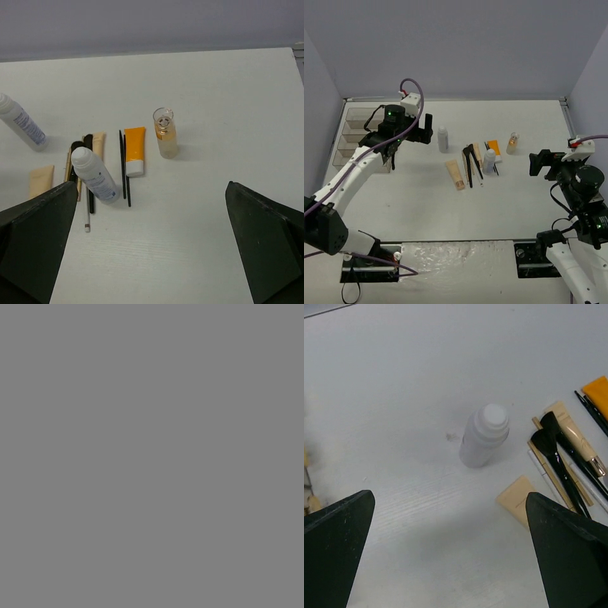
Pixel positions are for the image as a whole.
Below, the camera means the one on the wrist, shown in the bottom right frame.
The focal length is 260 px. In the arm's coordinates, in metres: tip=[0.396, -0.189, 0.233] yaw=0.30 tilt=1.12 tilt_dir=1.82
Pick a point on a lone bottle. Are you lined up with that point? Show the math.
Lone bottle: pixel (484, 436)
Where the gripper would land if it went straight down: (441, 515)
Offset right in the picture ≈ 0.035 m
Offset up in the picture ≈ 0.066 m
Picture right, in the arm's axes = (cos(yaw), sin(yaw)) = (cos(0.30), sin(0.30)) = (0.955, 0.296)
Picture up, in the arm's axes = (-sin(yaw), cos(yaw)) = (-0.296, 0.955)
Move = offset right · picture right + offset up · picture up = 0.035 · (0.955, 0.296) + 0.066 · (-0.296, 0.955) = (0.014, 0.073) m
Target = tip + move = (0.396, -0.189) + (0.014, 0.073) = (0.410, -0.116) m
Length of the move = √(0.014² + 0.073²) = 0.074 m
Lined up (within 0.02 m)? 0.074 ≥ 0.02, so no
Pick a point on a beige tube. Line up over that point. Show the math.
Beige tube: pixel (518, 500)
Where the gripper would land if it went straight down: (441, 515)
Offset right in the picture ≈ 0.106 m
Offset up in the picture ≈ 0.020 m
Picture right, in the arm's axes = (cos(yaw), sin(yaw)) = (cos(0.30), sin(0.30)) = (0.955, 0.296)
Picture up, in the arm's axes = (-sin(yaw), cos(yaw)) = (-0.296, 0.955)
Move = offset right · picture right + offset up · picture up = 0.106 · (0.955, 0.296) + 0.020 · (-0.296, 0.955) = (0.095, 0.050) m
Target = tip + move = (0.396, -0.189) + (0.095, 0.050) = (0.491, -0.139) m
Length of the move = √(0.095² + 0.050²) = 0.107 m
Lined up before the move (within 0.02 m)? 0.107 ≥ 0.02, so no
